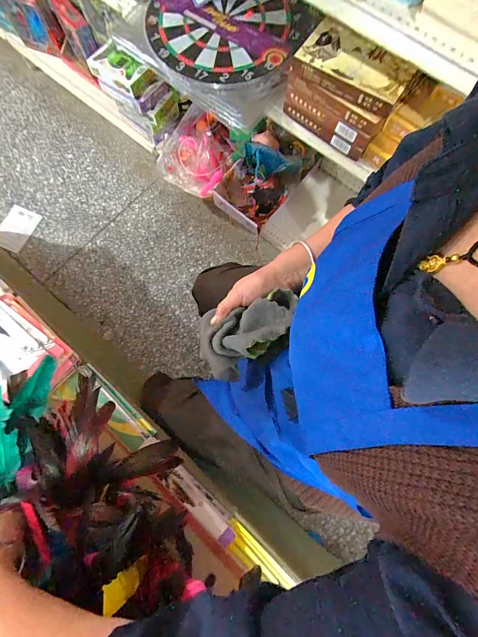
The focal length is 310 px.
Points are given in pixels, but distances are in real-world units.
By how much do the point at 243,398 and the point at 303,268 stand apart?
0.750ft

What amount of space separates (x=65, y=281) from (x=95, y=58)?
0.754 meters

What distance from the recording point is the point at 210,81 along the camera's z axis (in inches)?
26.22

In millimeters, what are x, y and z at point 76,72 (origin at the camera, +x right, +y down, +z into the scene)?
(-652, -982, 1235)

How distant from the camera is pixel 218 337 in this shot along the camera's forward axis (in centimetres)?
40.7

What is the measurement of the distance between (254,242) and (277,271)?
34.50 inches

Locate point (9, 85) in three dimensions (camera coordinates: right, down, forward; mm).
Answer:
(-1016, -1029, 1365)

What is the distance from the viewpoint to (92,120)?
138.3 centimetres

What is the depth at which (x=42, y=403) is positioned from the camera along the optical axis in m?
0.364

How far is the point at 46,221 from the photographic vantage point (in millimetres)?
1236

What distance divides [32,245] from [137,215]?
41.5 cm

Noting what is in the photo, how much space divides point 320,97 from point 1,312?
0.694m

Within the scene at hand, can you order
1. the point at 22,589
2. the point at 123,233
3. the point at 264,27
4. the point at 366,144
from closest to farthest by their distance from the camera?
the point at 22,589, the point at 366,144, the point at 264,27, the point at 123,233

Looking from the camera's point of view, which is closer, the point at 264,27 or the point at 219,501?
the point at 219,501

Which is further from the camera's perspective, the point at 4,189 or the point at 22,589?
the point at 4,189

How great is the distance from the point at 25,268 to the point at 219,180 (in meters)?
0.797

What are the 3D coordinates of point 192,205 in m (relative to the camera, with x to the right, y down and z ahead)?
(-0.196, -0.476, 1.302)

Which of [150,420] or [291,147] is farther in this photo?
[291,147]

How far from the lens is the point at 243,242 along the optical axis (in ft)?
4.130

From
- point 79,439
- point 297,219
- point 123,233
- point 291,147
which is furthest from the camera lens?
point 123,233

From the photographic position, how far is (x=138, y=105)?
1039mm

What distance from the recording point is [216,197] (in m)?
1.087

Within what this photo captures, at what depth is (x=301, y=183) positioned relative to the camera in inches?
42.10
